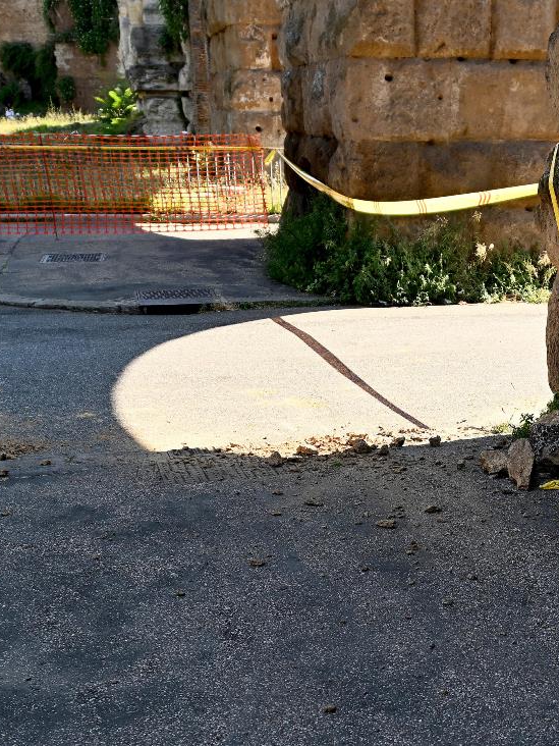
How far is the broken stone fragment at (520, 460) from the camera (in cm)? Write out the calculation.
Edges: (521, 438), (520, 488)
Actual size ≈ 21.6 cm
Apparent size = sqrt((521 - 520)^2 + (488 - 438)^2) = 50 px
Focal length ≈ 920 px
Distance from the camera = focal length * actual size / apparent size = 920 * 21.6 / 50 = 397.4 cm
